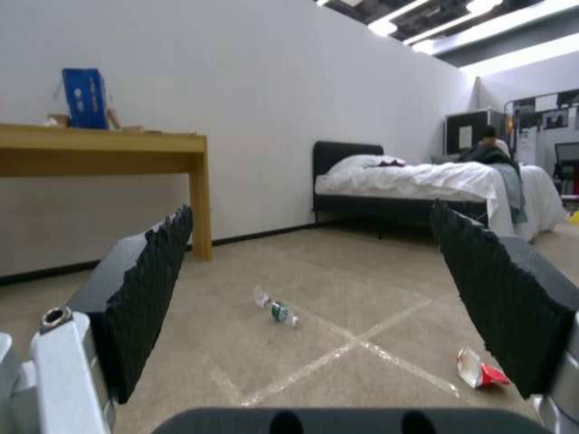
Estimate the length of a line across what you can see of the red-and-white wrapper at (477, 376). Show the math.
True size ≈ 8.0 cm
Opposite edges: (471, 386), (486, 364)
Apparent size = √((486 - 471)² + (386 - 364)²) = 27 px
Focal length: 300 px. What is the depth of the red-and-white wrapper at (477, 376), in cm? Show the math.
Distance from the camera = focal length · true size / apparent size = 300 · 8.0 / 27 = 88.9 cm
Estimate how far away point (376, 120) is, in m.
4.434
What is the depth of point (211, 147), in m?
2.869
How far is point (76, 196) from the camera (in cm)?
227.4
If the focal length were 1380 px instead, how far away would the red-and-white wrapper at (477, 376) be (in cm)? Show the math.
Distance from the camera = focal length · true size / apparent size = 1380 · 8.0 / 27 = 408.9 cm
